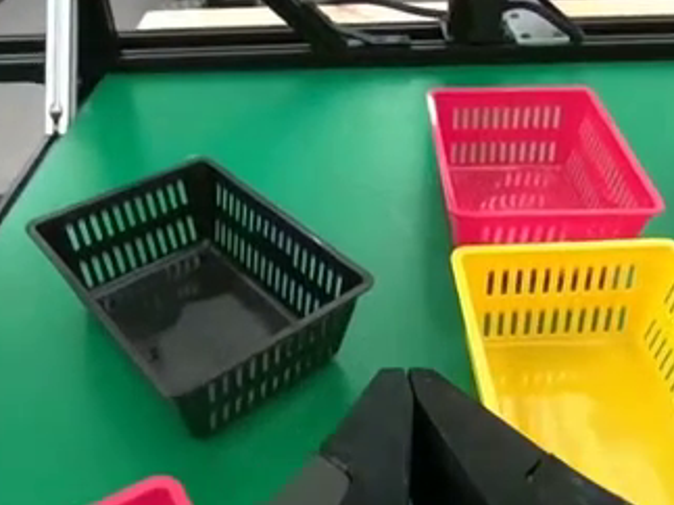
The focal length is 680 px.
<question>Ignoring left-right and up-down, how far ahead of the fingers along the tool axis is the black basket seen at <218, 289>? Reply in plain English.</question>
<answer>For the fingertips to be even with the black basket seen at <218, 289>, the arm must advance 10.4 inches.</answer>
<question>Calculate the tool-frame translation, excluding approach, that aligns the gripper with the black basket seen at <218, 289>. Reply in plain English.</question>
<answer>In the tool frame, pointing the fingers straight at the black basket seen at <218, 289> calls for a shift of 3.2 inches left and 3.3 inches down.</answer>
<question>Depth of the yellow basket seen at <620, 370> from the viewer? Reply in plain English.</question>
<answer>The camera's distance to the yellow basket seen at <620, 370> comes out to 12.9 inches.</answer>
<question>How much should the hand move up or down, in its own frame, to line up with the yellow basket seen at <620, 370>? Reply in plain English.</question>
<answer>The TCP, moving up or down in the gripper frame to center on the yellow basket seen at <620, 370>, needs to go 3.9 inches down.</answer>
